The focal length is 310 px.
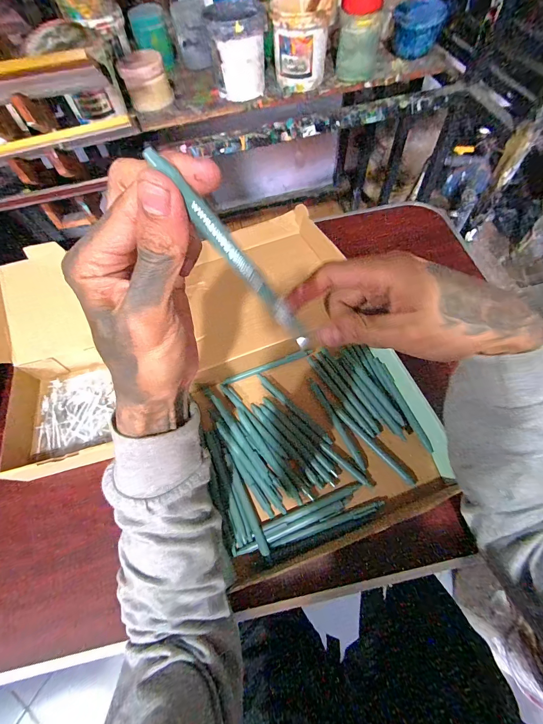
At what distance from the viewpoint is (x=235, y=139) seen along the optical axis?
0.66 meters

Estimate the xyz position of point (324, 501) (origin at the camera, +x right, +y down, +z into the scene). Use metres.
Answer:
(0.067, 0.175, 0.390)

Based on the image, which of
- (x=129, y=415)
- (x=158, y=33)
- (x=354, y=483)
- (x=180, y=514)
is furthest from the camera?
(x=158, y=33)

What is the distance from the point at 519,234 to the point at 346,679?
1402mm

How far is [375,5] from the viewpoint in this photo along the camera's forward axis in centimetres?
58.8

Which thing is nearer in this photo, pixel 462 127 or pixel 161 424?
pixel 161 424

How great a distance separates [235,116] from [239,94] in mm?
40

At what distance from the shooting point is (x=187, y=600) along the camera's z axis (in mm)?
265

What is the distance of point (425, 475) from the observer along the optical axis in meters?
0.39

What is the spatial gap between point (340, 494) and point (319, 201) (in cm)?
147.5

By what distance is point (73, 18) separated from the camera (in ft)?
1.96

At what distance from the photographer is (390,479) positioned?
15.44 inches

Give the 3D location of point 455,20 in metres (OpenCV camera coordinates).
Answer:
(0.396, -0.737, 0.669)

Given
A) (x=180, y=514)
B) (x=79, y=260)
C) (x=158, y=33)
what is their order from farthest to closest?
1. (x=158, y=33)
2. (x=180, y=514)
3. (x=79, y=260)

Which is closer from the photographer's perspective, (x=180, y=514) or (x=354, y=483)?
(x=180, y=514)

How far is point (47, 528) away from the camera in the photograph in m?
0.51

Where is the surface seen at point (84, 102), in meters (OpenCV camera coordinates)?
(-0.371, -0.516, 0.617)

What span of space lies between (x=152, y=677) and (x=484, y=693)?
51.3 centimetres

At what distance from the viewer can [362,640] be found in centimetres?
52.4

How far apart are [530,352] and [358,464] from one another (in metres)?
0.25

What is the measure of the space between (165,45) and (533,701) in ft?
5.31

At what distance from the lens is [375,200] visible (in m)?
1.24

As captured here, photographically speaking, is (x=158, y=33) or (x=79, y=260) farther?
(x=158, y=33)
